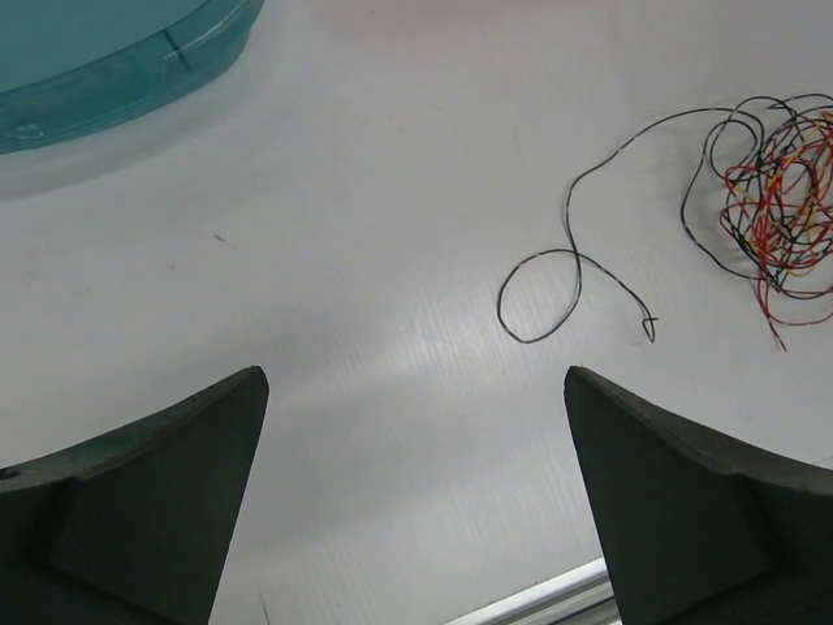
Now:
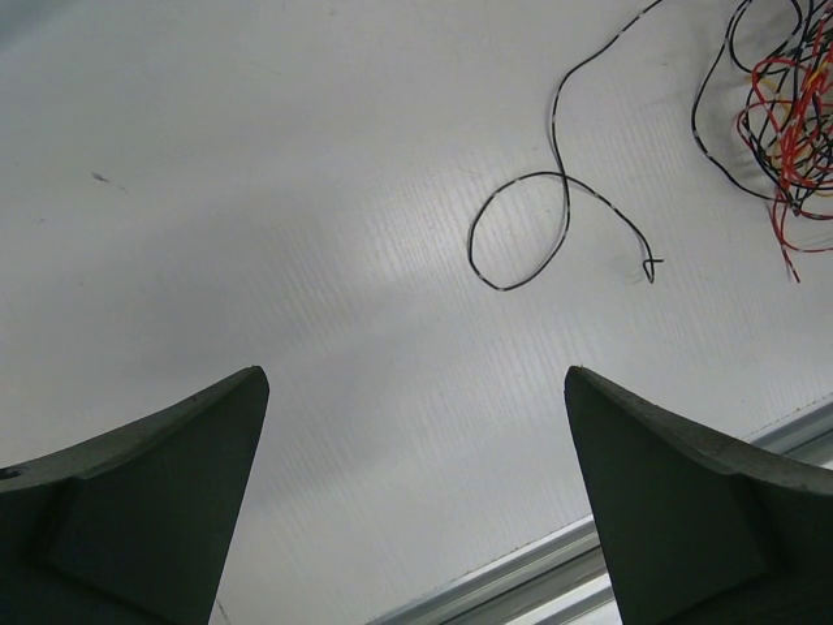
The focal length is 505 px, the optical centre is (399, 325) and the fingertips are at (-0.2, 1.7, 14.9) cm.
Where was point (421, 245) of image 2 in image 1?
[459, 302]
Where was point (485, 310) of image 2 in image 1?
[510, 358]
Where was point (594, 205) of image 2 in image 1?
[601, 277]
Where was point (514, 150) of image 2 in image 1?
[535, 233]
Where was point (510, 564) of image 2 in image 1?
[535, 605]
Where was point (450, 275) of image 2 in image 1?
[482, 328]
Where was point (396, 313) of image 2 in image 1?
[435, 357]
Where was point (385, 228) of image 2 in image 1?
[431, 287]
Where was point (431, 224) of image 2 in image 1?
[468, 286]
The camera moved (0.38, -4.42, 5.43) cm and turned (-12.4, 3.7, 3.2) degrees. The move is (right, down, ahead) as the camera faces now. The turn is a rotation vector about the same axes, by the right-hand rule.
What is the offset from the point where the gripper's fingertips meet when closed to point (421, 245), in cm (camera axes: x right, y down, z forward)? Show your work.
Match in image 1: (459, 302)
Lens distortion: small
Without the rotation = (459, 302) rotated by (12.4, -3.7, -3.2) degrees = (423, 188)
Parallax in y = 188 − 245 = -57 px
Pixels from centre = 188 − 325 = -137 px
Depth = (focal length × move down − pixels from centre × move ahead) ÷ parallax = (505 × (-4.42) − (-137) × 5.43) ÷ (-57) = (-2232.1 − (-743.91)) ÷ (-57) = -1488.19 ÷ (-57) = 26.1 cm
Right of the camera = (x − centre x) × depth ÷ focal length = (421 − 399) × 26.1 ÷ 505 = 1.1 cm
Down from the camera = (y − centre y) × depth ÷ focal length = (245 − 325) × 26.1 ÷ 505 = -4.1 cm
Offset = (right, down, depth) − fingertips = (1.1, -4.1, 26.1) − (-0.2, 1.7, 14.9) = (1.3, -5.8, 11.2) cm
Would closing now pinch that exact spot? no
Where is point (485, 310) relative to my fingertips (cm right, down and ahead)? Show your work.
Match in image 1: (510, 358)
Lens distortion: small
Without the rotation = (510, 358) rotated by (12.4, -3.7, -3.2) degrees = (476, 243)
Parallax in y = 243 − 310 = -67 px
Pixels from centre = 243 − 325 = -82 px
Depth = (focal length × move down − pixels from centre × move ahead) ÷ parallax = (505 × (-4.42) − (-82) × 5.43) ÷ (-67) = (-2232.1 − (-445.26)) ÷ (-67) = -1786.84 ÷ (-67) = 26.7 cm
Right of the camera = (x − centre x) × depth ÷ focal length = (485 − 399) × 26.7 ÷ 505 = 4.5 cm
Down from the camera = (y − centre y) × depth ÷ focal length = (310 − 325) × 26.7 ÷ 505 = -0.8 cm
Offset = (right, down, depth) − fingertips = (4.5, -0.8, 26.7) − (-0.2, 1.7, 14.9) = (4.7, -2.5, 11.8) cm
Would closing now pinch that exact spot? no
